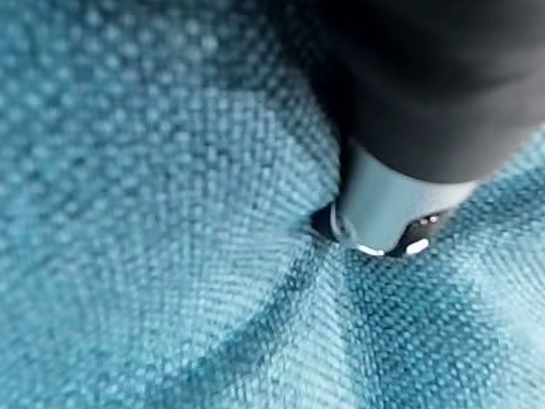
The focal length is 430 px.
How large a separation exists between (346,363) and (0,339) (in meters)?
0.067

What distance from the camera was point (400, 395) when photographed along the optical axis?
9.8 centimetres

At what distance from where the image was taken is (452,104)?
61 mm

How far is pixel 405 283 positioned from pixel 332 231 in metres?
0.023

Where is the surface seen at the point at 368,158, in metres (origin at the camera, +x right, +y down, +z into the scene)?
(0.016, -0.008, 0.075)

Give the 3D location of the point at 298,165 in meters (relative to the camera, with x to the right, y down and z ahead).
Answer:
(0.004, -0.007, 0.072)

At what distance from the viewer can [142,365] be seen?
0.242ft

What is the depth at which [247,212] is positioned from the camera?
7.0 centimetres

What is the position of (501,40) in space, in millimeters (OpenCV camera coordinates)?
(26, -19, 52)

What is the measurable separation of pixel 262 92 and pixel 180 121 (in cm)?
1.3

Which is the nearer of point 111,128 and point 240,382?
point 111,128

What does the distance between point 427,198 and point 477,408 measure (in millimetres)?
51

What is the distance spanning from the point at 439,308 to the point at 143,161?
71mm

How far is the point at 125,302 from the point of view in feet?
0.220

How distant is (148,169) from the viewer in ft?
0.196

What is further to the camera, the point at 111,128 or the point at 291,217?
the point at 291,217

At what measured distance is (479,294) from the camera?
9.7cm

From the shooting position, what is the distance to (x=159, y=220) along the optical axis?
0.209ft

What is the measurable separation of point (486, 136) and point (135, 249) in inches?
2.16

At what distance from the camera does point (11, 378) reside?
6.4cm

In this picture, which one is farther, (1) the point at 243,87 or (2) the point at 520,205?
(2) the point at 520,205
